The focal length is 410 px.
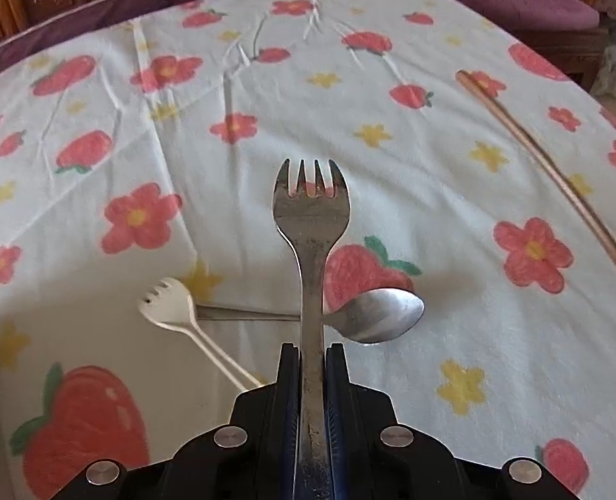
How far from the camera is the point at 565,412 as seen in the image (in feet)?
0.55

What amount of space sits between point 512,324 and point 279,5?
1.401 feet

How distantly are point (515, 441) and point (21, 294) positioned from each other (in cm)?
28.8

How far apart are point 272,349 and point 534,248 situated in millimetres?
165

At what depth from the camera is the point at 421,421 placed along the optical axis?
0.562 feet

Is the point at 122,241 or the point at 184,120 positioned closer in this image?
the point at 122,241

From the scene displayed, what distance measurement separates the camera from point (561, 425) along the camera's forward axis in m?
0.16

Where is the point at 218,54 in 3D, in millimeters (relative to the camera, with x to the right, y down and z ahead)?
(-86, -188, 359)

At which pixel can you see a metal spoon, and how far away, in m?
(374,316), 0.194 m

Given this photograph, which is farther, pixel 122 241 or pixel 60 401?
pixel 122 241

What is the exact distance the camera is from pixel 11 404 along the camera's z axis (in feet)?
0.56

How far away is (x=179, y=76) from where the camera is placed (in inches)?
13.31

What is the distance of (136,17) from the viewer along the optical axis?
2.280ft

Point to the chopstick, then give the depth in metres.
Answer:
[569,193], 0.249 metres

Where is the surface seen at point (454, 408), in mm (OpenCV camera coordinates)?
(68, 73, 174)

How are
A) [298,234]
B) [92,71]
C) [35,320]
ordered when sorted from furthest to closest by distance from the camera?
[92,71] > [35,320] > [298,234]

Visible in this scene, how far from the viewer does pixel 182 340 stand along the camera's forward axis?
19.7cm

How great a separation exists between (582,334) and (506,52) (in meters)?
0.32

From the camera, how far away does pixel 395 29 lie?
15.19 inches

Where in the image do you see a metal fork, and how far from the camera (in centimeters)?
(311, 267), 14.0 centimeters

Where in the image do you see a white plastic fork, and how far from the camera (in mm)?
(179,318), 184 mm
